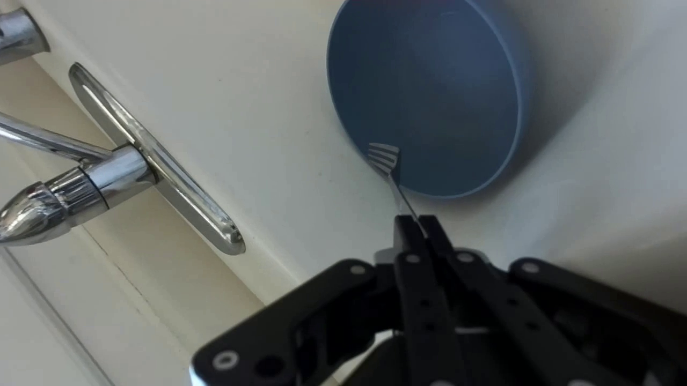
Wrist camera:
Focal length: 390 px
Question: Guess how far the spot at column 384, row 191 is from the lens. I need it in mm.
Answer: The camera is 362 mm from the spot at column 384, row 191.

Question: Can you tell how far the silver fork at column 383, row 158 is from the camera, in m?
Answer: 0.206 m or so.

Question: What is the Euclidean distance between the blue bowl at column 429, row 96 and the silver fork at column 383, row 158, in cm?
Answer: Just about 14.5 cm.

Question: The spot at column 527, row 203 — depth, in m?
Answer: That's 0.290 m.

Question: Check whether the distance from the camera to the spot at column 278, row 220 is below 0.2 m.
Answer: Nope

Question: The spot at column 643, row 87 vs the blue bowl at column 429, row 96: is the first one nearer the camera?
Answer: Yep

